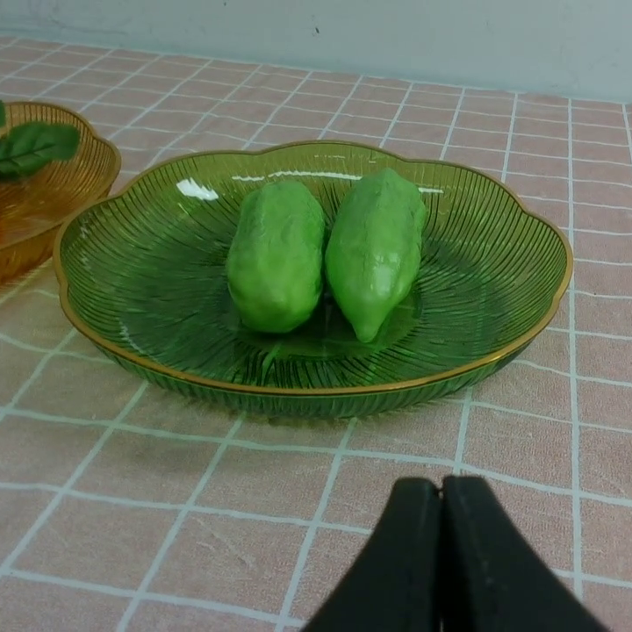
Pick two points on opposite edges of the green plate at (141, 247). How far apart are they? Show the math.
True size ≈ 23.5 cm
Edges: (59, 279), (569, 279)
Apparent size = 569 - 59 = 510 px
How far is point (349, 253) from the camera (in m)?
0.390
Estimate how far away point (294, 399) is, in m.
0.308
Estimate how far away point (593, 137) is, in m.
0.644
